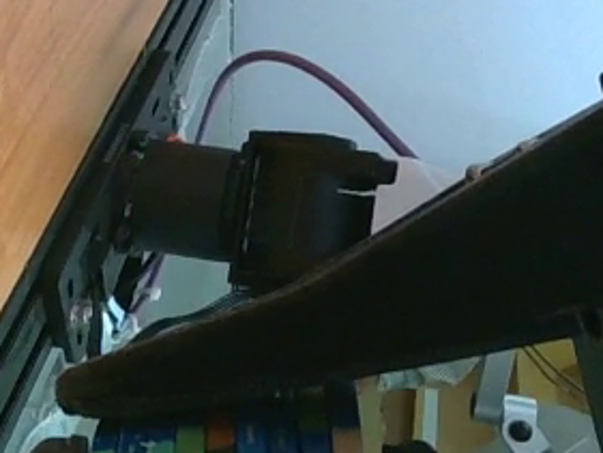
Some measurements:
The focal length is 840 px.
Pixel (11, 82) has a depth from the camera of 313 mm.
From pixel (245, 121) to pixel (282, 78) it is 64 mm.
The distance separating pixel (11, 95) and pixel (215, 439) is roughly 256 mm.
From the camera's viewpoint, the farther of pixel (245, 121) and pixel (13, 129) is pixel (245, 121).
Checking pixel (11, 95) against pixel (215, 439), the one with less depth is pixel (215, 439).
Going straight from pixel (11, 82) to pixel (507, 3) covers 488 mm.
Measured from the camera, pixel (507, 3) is 693 mm away.
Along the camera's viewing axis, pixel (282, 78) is 775 mm out.
